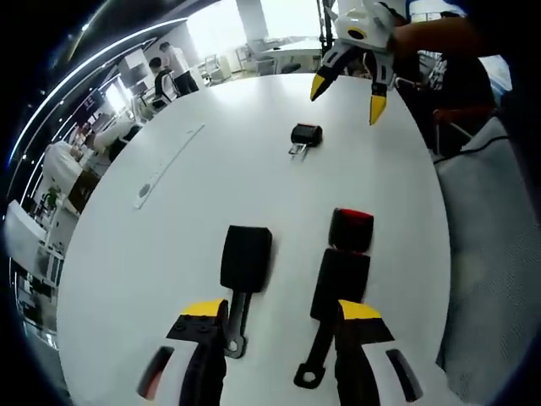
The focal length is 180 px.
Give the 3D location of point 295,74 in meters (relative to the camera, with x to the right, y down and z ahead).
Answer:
(0.069, -0.566, 0.550)

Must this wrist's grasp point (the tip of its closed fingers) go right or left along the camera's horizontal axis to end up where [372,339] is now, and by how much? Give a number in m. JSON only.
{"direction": "right", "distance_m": 0.039}

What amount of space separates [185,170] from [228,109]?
0.249 m

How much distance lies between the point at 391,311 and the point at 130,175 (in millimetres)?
657

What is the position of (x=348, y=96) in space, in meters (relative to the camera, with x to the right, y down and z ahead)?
(0.196, -0.330, 0.391)

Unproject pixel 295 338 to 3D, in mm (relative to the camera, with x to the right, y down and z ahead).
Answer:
(18, 132, 159)

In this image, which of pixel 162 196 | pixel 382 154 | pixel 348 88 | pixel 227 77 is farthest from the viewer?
pixel 227 77

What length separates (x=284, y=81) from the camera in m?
0.507

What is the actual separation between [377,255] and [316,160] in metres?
0.174

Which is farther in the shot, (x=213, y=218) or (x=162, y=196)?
(x=162, y=196)

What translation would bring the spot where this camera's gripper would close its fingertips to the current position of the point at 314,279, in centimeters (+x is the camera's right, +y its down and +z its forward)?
(3.7, 1.3, 7.4)

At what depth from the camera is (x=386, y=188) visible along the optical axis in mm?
231

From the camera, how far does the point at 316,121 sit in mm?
338

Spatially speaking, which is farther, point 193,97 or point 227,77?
point 227,77

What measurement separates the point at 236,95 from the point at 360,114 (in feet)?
1.364

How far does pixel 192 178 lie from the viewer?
0.309 meters

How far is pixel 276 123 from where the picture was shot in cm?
35.2

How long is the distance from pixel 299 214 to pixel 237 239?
0.087 m

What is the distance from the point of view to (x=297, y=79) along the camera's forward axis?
51.0 cm

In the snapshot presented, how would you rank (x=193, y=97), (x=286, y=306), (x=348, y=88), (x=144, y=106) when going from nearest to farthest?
(x=286, y=306), (x=348, y=88), (x=193, y=97), (x=144, y=106)

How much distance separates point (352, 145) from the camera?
28.5 centimetres

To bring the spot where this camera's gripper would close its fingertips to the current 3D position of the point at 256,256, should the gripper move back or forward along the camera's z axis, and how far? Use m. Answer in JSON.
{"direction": "forward", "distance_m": 0.074}

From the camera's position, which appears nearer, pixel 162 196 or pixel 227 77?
pixel 162 196

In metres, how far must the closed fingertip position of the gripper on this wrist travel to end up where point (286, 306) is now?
0.076

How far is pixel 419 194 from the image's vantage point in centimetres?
21.6

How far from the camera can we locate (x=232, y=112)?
0.424 metres

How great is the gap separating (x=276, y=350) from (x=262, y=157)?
0.289m
